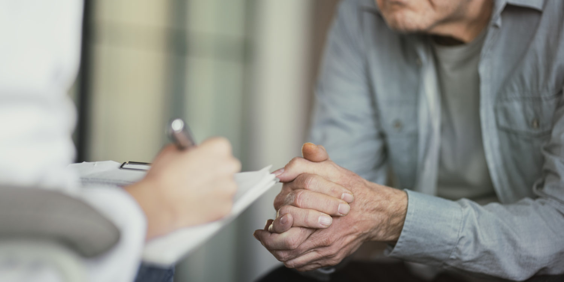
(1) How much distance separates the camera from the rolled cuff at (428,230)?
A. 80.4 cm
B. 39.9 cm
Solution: A.
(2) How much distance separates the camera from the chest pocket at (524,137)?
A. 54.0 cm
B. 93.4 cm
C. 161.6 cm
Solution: B.
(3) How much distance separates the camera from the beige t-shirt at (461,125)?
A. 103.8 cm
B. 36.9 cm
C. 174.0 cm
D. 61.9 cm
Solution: A.
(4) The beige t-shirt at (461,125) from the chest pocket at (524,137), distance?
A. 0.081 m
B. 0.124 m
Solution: B.
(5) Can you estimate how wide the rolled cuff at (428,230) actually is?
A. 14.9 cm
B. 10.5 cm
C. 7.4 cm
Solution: C.
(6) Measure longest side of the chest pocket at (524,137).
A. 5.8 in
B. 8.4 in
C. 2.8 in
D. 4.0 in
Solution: A.
